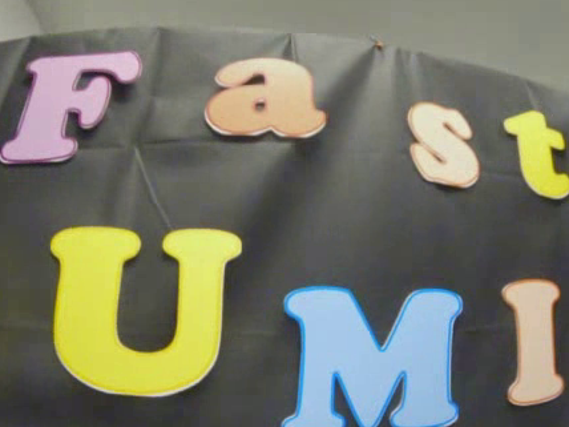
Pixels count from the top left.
Q1. Depth reading at the surface at (69,311)?
A1. approximately 64.0 cm

Q2. How far does the surface at (80,297) lie from the point of view of this shot?
A2. approximately 65.7 cm

Q3. Give me the range from the camera to the surface at (531,21).
A3. approximately 198.9 cm

Q4. What is the distance between the camera and the surface at (257,379)?
A4. approximately 65.8 cm

